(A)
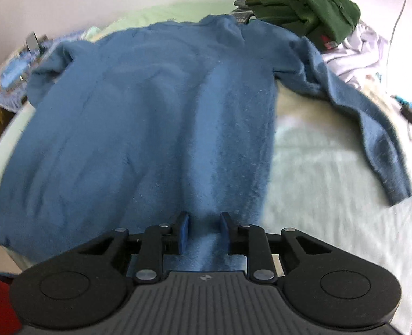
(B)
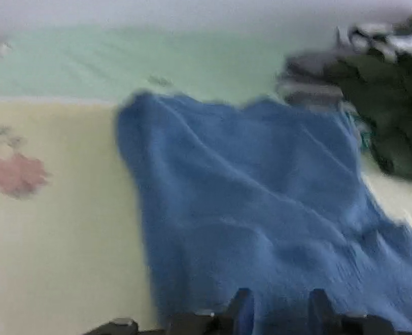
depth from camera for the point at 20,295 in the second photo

The camera is 20.9 cm from the point at 20,295 in the second photo.

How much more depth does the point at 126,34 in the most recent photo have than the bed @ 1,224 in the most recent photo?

That's about 30.3 cm.

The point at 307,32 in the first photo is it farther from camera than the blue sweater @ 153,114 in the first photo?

yep

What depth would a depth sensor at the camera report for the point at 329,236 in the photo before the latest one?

15.0 cm.

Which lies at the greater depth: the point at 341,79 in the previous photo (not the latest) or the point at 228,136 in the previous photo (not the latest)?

The more distant is the point at 341,79 in the previous photo (not the latest).

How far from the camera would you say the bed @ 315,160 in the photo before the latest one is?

Around 19.0 cm.

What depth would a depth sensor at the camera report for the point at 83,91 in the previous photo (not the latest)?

Approximately 25.6 cm.

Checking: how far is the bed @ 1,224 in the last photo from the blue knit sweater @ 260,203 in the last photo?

About 19.1 cm, straight-line.

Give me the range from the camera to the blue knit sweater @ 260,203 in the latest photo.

Its depth is about 26.1 cm.

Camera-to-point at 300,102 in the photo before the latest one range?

Somewhere near 23.3 cm.

